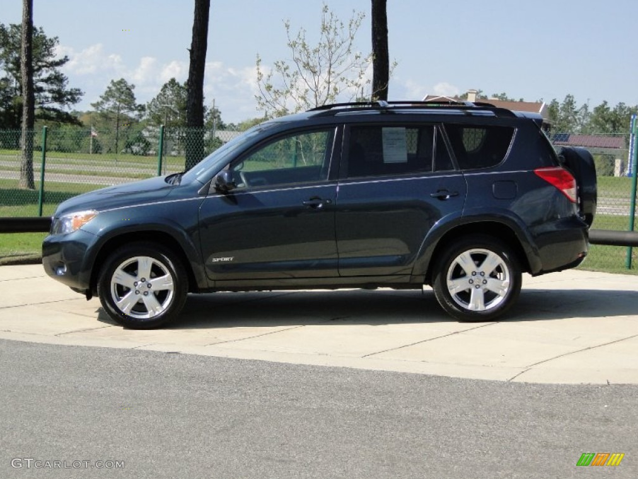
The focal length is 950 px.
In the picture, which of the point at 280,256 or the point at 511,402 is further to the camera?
the point at 280,256

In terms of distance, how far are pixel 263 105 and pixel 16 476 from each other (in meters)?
12.7

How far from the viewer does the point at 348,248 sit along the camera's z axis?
28.0ft

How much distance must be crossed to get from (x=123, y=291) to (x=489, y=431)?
165 inches

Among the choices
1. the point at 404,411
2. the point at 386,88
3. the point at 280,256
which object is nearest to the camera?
the point at 404,411

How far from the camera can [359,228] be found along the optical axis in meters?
8.52

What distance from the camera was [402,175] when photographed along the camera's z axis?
8618mm

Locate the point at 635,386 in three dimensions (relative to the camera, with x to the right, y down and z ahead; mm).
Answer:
(2152, 1000, 6452)

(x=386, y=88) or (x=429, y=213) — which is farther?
(x=386, y=88)

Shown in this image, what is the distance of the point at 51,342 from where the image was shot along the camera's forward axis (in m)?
7.81

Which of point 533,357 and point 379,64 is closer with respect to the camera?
point 533,357

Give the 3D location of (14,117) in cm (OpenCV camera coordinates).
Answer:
(-2359, -946, 7338)

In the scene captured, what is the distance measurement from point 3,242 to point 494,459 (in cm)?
1201

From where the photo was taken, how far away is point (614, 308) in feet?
31.3

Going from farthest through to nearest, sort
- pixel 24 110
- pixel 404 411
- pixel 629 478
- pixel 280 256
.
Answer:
pixel 24 110, pixel 280 256, pixel 404 411, pixel 629 478

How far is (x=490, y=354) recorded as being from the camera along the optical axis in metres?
7.44

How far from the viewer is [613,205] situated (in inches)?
576

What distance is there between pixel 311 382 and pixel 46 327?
3.11m

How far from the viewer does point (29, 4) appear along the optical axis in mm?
26538

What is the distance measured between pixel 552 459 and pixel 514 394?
1.33 m

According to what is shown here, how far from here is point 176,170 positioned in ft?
53.4

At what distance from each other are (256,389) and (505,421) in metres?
1.68

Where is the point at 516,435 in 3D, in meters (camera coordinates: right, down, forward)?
(1.11, 1.10, 5.34)
